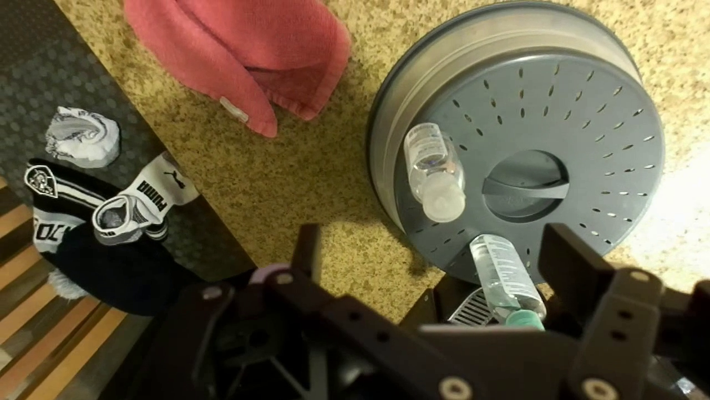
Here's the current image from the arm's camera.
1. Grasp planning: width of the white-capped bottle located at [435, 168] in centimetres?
3.4
